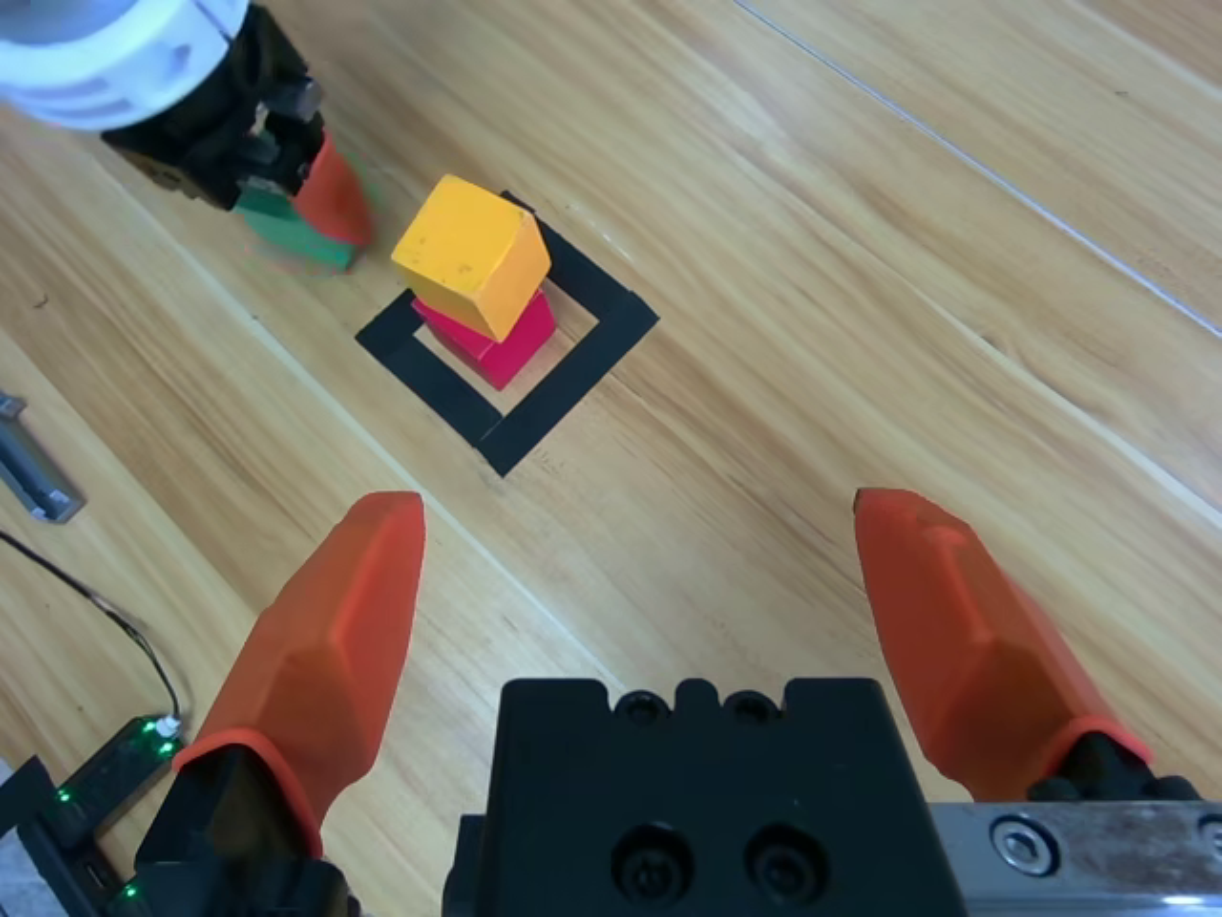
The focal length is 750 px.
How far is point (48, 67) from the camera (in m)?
0.20
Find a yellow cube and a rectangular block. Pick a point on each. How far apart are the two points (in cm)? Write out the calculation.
Yellow cube: pixel (472, 256), depth: about 27.0 cm
Rectangular block: pixel (499, 362), depth: about 32.5 cm
Offset in the image plane: about 3.0 cm
Depth offset = 32.5 - 27.0 = 5.5 cm
Straight-line distance = sqrt(offset in the image plane^2 + depth offset^2) = sqrt(3.0^2 + 5.5^2) = 6.3 cm
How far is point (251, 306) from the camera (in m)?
0.36
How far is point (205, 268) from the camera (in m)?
0.37
